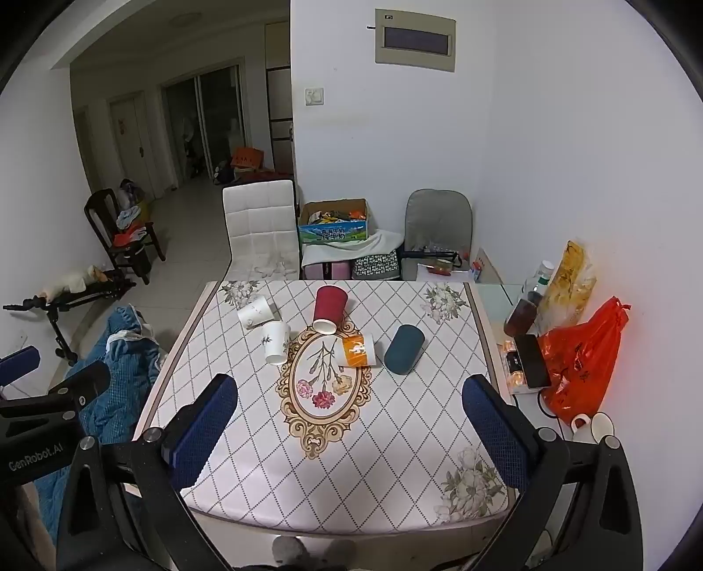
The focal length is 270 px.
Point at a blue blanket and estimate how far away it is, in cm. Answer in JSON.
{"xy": [125, 359], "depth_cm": 84.3}
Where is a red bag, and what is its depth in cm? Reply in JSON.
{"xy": [579, 353], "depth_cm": 48.2}
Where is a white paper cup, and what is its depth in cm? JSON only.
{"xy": [277, 332], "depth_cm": 67.5}
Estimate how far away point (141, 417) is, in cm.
50.8
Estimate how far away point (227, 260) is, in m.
2.299
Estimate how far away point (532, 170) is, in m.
0.806
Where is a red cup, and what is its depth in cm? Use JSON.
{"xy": [330, 302], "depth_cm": 74.8}
